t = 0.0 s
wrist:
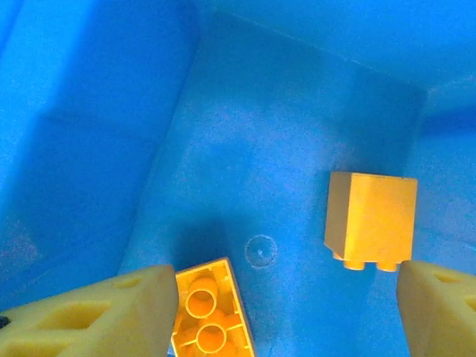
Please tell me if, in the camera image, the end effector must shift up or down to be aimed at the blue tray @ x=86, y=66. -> Up.
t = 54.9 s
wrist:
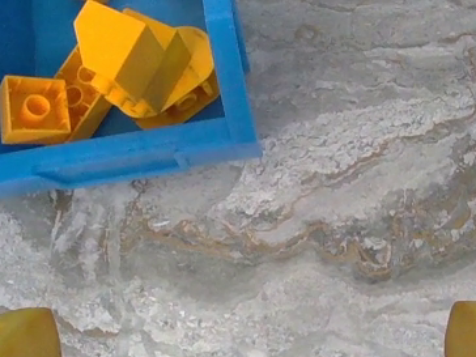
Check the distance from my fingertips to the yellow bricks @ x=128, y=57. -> 6.2 inches.
